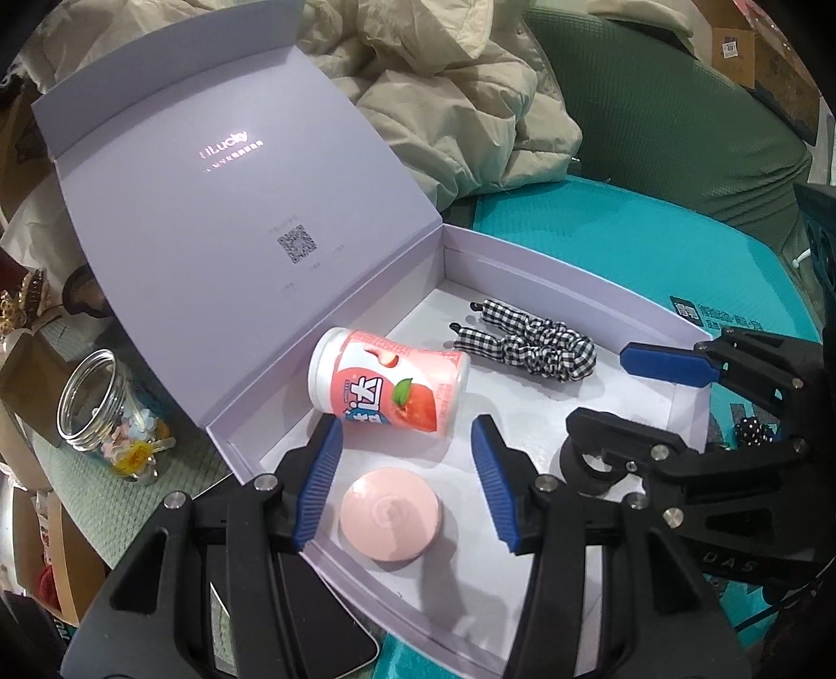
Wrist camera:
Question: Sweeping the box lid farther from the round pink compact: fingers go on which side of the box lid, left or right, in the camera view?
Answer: right

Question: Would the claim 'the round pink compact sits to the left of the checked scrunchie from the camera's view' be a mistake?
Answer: no

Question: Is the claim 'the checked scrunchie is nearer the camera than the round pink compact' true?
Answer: no

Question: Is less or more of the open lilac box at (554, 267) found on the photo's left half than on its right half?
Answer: less

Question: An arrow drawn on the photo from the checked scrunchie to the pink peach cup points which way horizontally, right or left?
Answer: left

